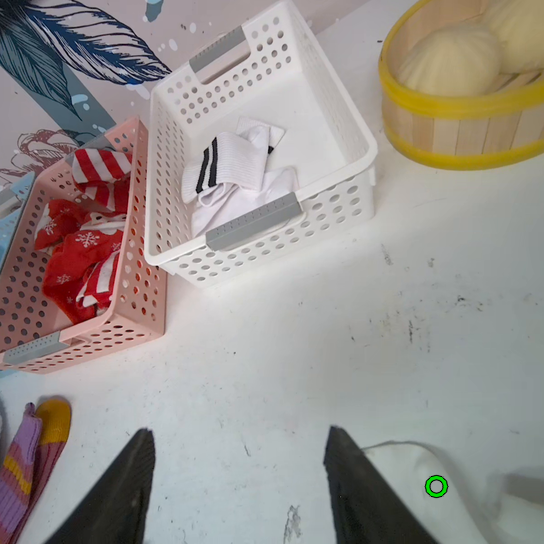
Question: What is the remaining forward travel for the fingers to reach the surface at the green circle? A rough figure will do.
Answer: 5 cm

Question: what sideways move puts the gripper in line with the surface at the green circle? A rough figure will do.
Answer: Right 12 cm

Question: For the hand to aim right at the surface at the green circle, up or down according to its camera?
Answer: Down

